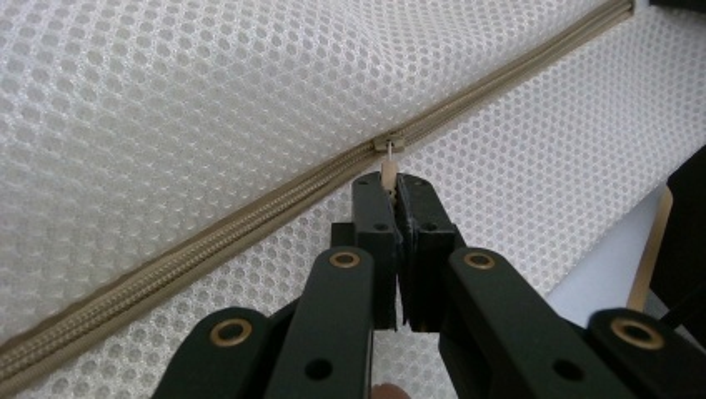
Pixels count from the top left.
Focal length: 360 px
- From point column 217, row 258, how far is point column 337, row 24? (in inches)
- It comes to 4 in.
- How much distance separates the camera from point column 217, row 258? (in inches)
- Point column 217, row 258 sits about 4 in away.
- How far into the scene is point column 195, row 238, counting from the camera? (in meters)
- The depth is 0.11 m.
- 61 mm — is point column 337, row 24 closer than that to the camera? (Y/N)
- N
